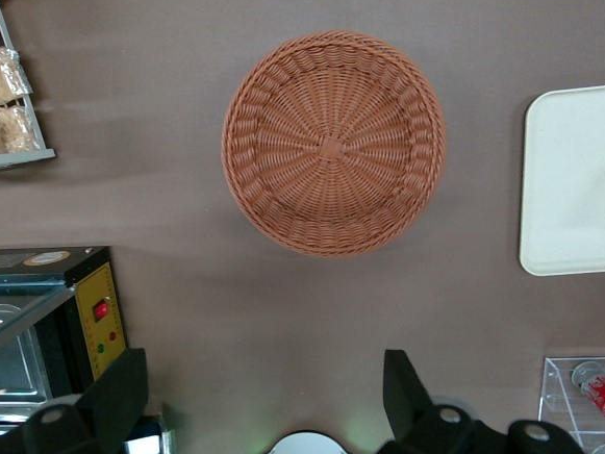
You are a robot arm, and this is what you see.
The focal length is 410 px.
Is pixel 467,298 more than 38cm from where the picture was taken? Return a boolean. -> true
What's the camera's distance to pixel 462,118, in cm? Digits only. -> 56.1
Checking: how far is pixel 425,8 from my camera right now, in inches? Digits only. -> 20.8
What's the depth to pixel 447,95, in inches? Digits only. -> 21.8
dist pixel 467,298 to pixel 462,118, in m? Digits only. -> 0.275
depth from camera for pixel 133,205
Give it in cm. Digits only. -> 62.6
